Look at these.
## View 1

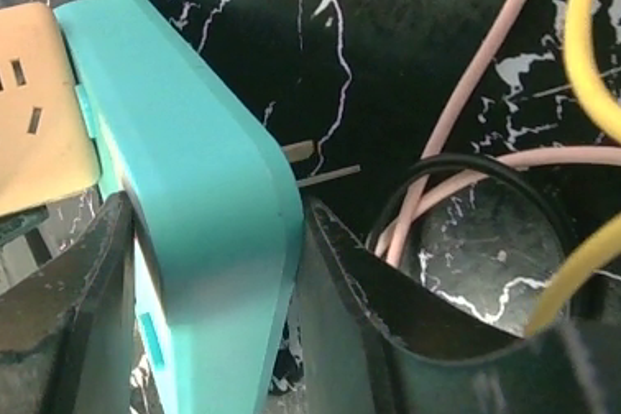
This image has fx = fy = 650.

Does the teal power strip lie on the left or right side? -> left
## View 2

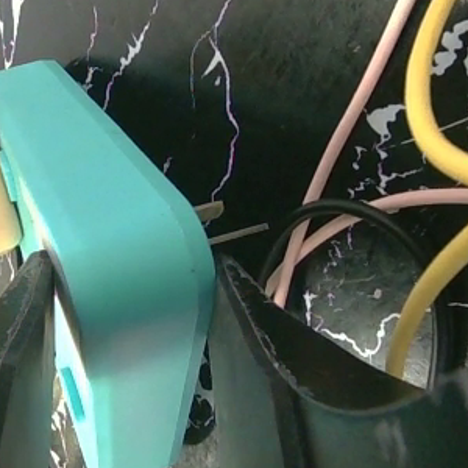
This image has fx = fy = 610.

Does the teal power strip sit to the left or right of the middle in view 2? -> left
